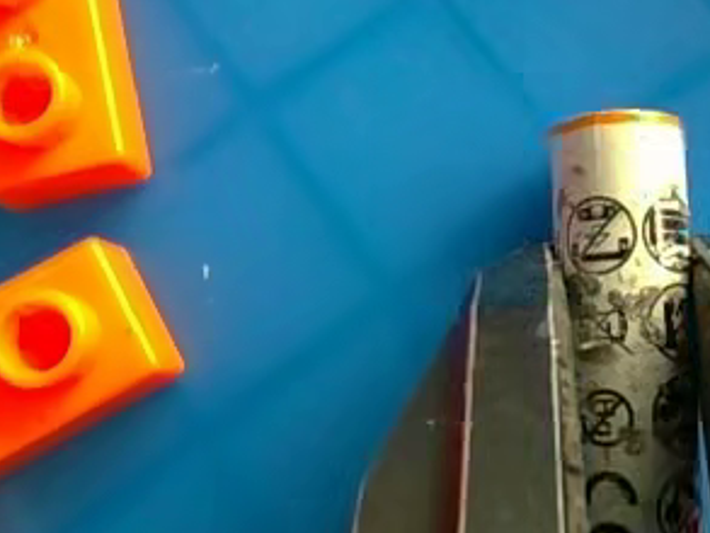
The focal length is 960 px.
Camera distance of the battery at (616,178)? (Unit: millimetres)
88 mm.
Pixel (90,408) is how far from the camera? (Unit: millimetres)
99 mm.
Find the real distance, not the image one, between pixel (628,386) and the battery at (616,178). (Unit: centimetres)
1.9 cm.
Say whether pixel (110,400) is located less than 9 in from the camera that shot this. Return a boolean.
True
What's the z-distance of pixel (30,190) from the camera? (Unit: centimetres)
10.5 cm.
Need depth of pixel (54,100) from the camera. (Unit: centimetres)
10.0 cm.
